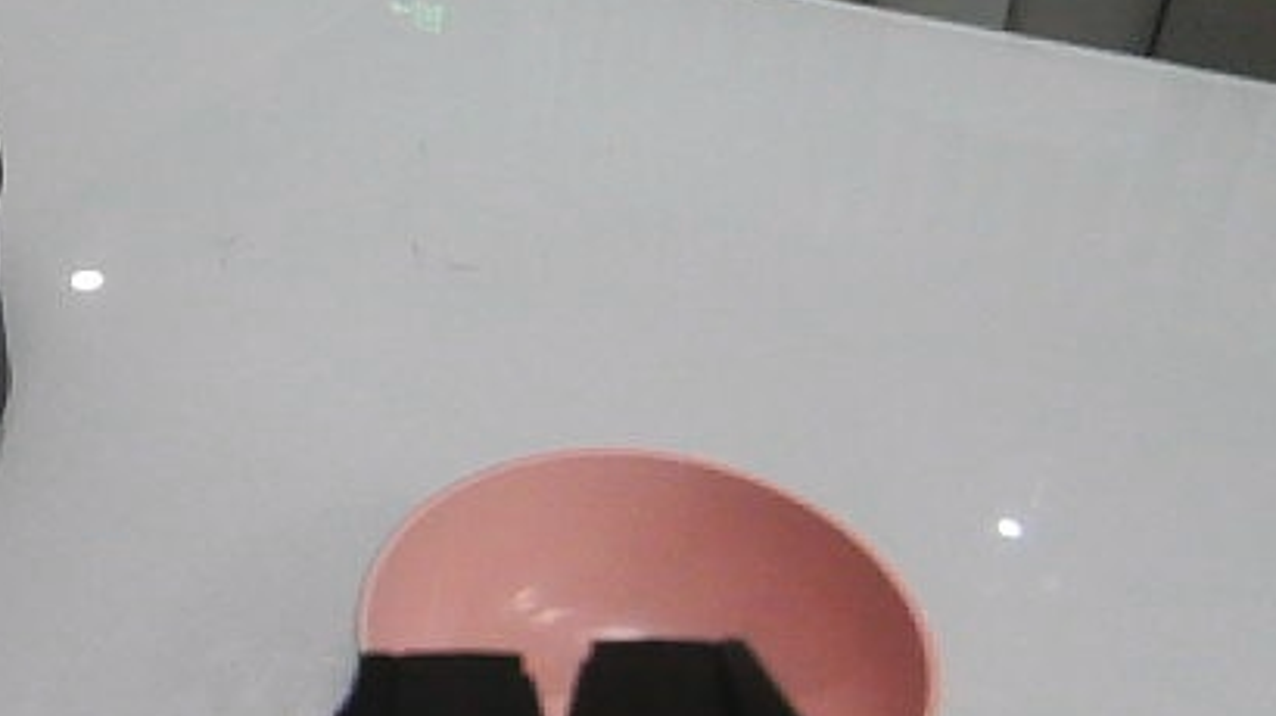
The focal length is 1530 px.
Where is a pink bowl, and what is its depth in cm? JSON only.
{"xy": [546, 555], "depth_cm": 40.7}
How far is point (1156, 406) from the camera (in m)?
0.553
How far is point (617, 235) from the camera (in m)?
0.632
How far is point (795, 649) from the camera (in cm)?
38.5
